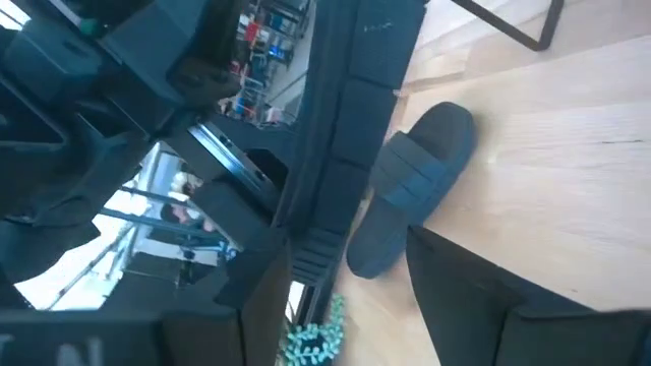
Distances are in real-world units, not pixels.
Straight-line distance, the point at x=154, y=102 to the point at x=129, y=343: 108 millimetres.
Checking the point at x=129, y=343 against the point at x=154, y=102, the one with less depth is the point at x=129, y=343.
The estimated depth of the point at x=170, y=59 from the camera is 117 millimetres.
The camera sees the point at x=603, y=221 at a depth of 215 millimetres.
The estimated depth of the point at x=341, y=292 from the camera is 527 millimetres.
